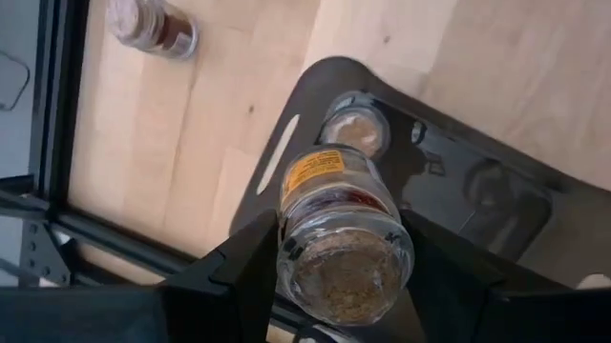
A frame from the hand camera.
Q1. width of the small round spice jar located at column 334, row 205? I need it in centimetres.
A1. 3.6

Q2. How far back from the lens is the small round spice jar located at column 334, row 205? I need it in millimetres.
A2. 84

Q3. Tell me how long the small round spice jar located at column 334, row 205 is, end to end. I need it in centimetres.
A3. 6.0

